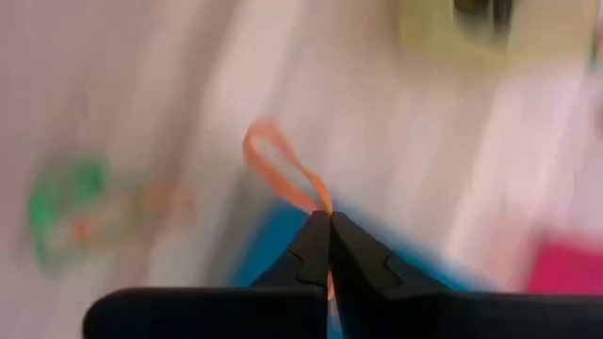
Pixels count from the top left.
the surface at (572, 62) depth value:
31 centimeters
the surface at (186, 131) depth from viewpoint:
21 centimeters
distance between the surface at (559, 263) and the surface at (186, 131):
35 centimeters
